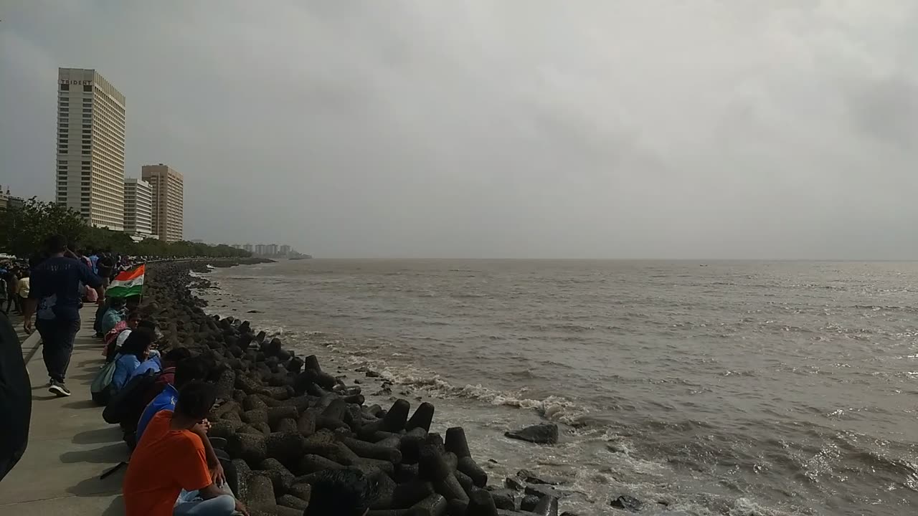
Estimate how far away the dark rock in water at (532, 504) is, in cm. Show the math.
Edge pixels: (520, 500), (543, 500)
Physical span ≈ 26.7 cm
Span in the image = 543 − 520 = 23 px
Focal length ≈ 550 px
Distance = focal length × physical span ÷ span in the image = 550 × 26.7 ÷ 23 = 638.5 cm
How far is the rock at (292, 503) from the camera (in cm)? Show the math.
Edge pixels: (278, 498), (306, 506)
Physical span ≈ 27.4 cm
Span in the image = √((306 − 278)² + (506 − 498)²) = 29 px
Distance = focal length × physical span ÷ span in the image = 550 × 27.4 ÷ 29 = 519.7 cm
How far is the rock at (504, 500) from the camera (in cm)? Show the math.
Edge pixels: (489, 490), (516, 510)
Physical span ≈ 37.9 cm
Span in the image = √((516 − 489)² + (510 − 490)²) = 34 px
Distance = focal length × physical span ÷ span in the image = 550 × 37.9 ÷ 34 = 613.1 cm
